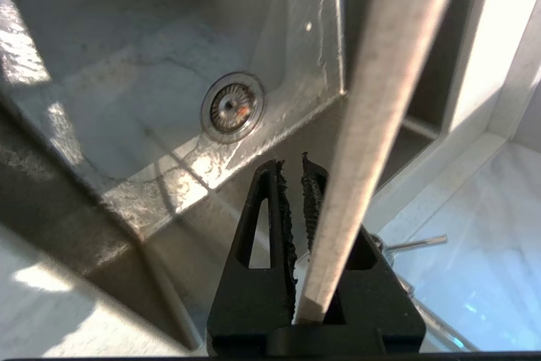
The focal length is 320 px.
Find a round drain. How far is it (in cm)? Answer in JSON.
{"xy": [233, 102], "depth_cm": 49.6}
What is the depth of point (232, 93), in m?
0.487
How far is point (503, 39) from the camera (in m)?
0.467
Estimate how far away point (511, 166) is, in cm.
59.3
